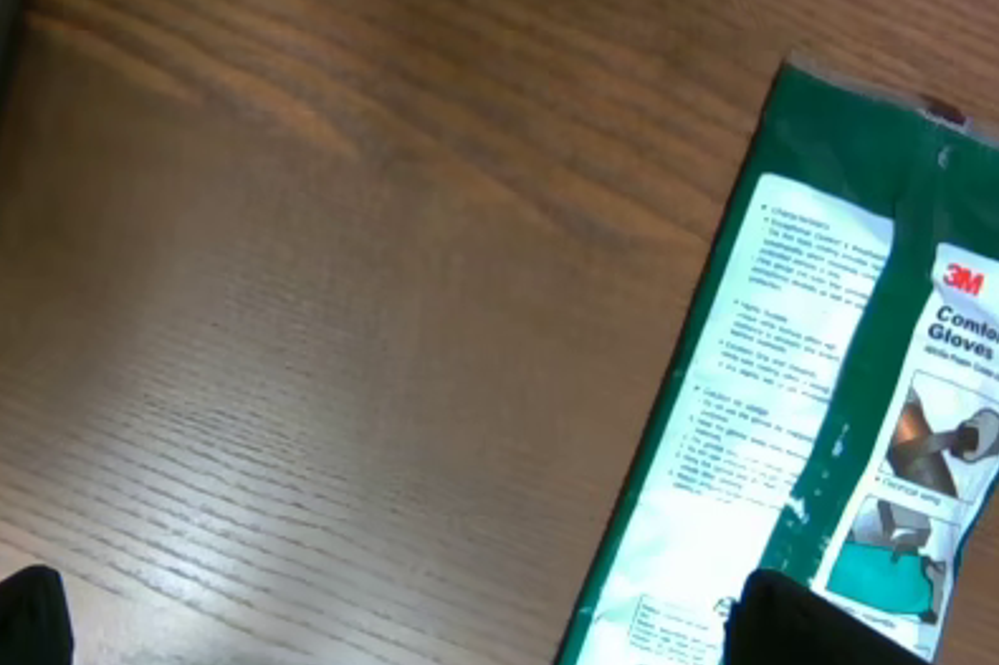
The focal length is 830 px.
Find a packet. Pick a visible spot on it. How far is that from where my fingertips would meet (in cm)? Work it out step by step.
Where the fingertips would meet: pixel (385, 615), depth ≈ 9.5 cm
Packet: pixel (883, 307), depth ≈ 29.0 cm
Ahead = object depth − fingertip depth = 29.0 − 9.5 = 19.5 cm
Right of the fingertips ≈ 17.5 cm
Down from the fingertips ≈ -4.0 cm
Distance = √(ahead² + right² + down²) = √(19.5² + 17.5² + (-4.0)²) = 26.5 cm
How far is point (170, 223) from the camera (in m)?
0.291
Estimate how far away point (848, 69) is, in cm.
29.5
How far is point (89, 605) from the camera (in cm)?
30.3
